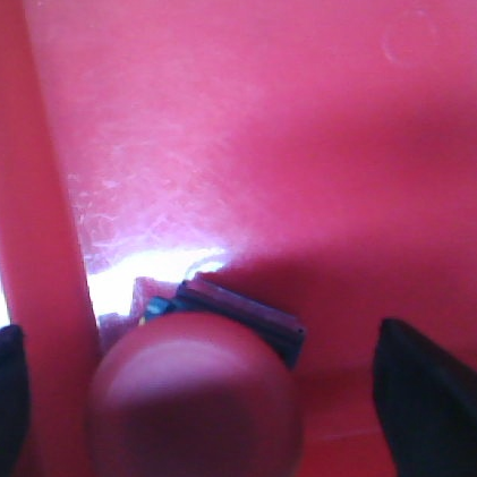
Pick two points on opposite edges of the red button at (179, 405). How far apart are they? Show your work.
True span ≈ 3.7 cm
Endpoints: (90, 405), (298, 405)
Span in the image = 298 - 90 = 208 px
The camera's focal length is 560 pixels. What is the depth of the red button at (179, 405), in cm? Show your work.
Distance from the camera = focal length × true span / span in the image = 560 × 3.7 / 208 = 10.0 cm
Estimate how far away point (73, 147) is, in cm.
18.3
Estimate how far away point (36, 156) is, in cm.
17.5
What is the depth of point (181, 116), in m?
0.180
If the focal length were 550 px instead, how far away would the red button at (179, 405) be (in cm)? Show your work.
Distance from the camera = focal length × true span / span in the image = 550 × 3.7 / 208 = 9.8 cm
